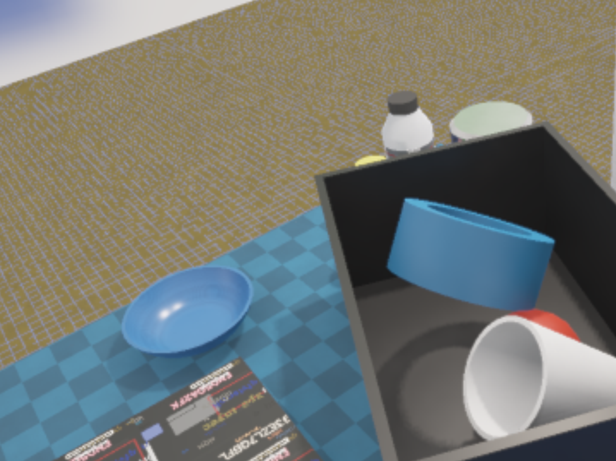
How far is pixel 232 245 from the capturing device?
249.3 cm

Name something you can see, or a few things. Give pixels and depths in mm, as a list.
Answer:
- cup (519, 371): 401 mm
- bowl (187, 311): 651 mm

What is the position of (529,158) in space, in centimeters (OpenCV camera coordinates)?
(18.7, -6.1, 57.0)

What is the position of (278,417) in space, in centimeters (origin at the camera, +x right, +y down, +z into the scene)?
(-2.0, 13.3, 49.6)

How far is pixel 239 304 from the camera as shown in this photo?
63.0cm

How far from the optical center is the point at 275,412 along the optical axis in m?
0.501

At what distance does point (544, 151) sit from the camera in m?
0.565

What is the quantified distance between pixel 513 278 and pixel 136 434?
0.291 metres

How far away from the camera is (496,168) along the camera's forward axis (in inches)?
22.52

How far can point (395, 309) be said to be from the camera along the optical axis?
586 millimetres

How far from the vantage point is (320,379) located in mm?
546

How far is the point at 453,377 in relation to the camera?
0.508 m
